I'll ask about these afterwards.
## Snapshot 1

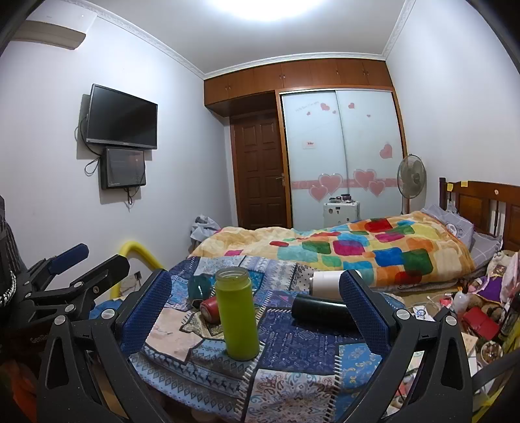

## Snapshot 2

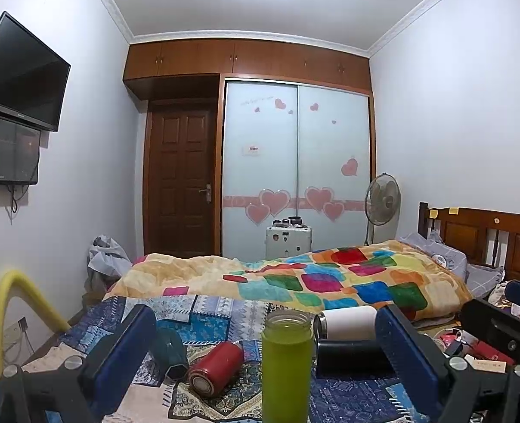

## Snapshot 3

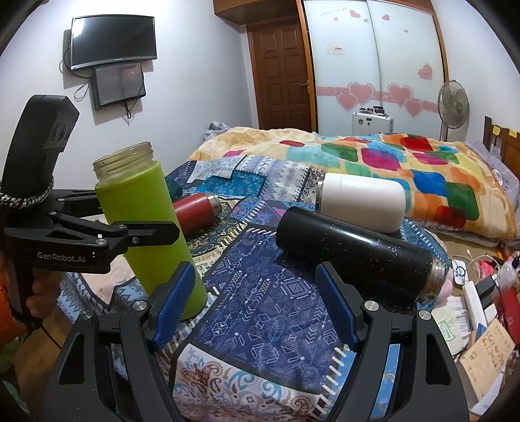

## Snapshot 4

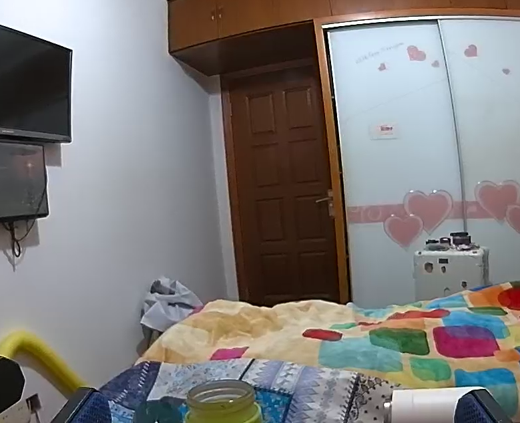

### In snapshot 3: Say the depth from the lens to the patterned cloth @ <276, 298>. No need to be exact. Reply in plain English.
The camera sees the patterned cloth @ <276, 298> at a depth of 0.2 m.

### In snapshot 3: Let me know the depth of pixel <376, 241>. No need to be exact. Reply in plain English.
The range from the camera to pixel <376, 241> is 0.2 m.

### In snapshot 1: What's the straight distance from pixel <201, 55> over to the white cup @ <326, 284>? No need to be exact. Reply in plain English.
Straight-line distance, pixel <201, 55> to the white cup @ <326, 284>: 2.7 m.

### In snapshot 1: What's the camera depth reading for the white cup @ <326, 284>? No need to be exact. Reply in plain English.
From where the picture was taken, the white cup @ <326, 284> is about 0.5 m away.

